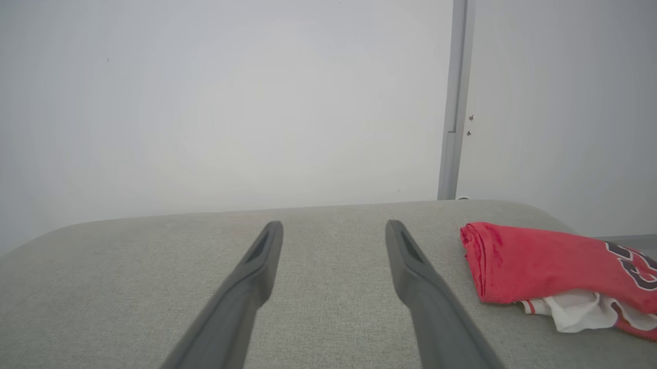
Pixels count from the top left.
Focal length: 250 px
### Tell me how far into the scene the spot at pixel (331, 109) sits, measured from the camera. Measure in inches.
24.1

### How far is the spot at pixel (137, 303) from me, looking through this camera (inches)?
11.6

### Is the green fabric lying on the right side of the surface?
The fabric there is red, not green.

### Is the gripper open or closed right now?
It is open.

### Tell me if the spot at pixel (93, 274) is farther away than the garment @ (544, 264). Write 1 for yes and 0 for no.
1

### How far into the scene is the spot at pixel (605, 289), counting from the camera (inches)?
8.3

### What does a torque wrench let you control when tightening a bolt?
How much torque is applied

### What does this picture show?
Two dark gripper fingers reach over a plain grey surface with a red and white piece of fabric at the right, in front of white walls.

